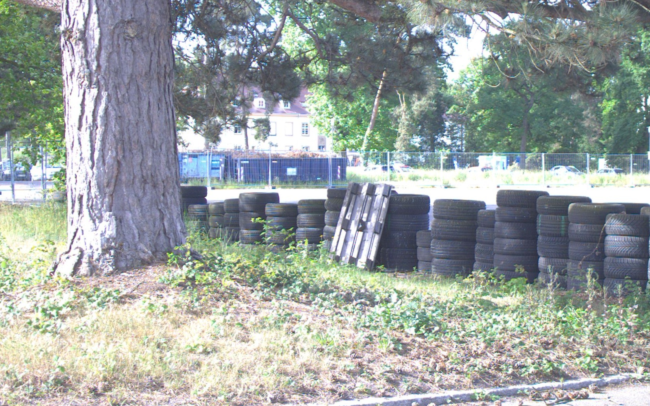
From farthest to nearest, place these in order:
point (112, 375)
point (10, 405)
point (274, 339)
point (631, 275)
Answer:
point (631, 275), point (274, 339), point (112, 375), point (10, 405)

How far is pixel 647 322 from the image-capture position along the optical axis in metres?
10.0

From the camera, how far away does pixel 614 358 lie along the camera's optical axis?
9344 millimetres

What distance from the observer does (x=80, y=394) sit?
770 cm

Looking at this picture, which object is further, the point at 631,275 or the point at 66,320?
the point at 631,275

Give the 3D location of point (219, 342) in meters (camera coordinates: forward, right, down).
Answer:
(8.89, -0.69, 0.91)

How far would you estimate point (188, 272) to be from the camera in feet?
35.3

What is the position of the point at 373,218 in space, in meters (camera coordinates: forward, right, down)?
(18.14, 0.66, 0.21)

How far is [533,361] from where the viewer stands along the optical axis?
895 centimetres

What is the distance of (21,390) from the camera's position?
767 centimetres

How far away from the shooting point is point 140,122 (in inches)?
430

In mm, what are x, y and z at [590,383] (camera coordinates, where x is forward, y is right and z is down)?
(8805, 1735, 1173)

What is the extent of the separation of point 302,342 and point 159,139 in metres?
2.74

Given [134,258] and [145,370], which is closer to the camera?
[145,370]

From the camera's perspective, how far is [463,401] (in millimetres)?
8191

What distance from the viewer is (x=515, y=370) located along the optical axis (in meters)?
8.73

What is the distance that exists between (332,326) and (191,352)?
1231 millimetres

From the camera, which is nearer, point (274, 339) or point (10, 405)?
point (10, 405)

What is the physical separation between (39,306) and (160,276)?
0.99 metres

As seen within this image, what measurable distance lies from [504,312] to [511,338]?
5.84 feet

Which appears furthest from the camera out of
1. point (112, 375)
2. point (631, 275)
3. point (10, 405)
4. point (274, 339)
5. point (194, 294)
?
point (631, 275)

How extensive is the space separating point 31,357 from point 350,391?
1946 mm

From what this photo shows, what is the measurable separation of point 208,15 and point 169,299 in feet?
25.8
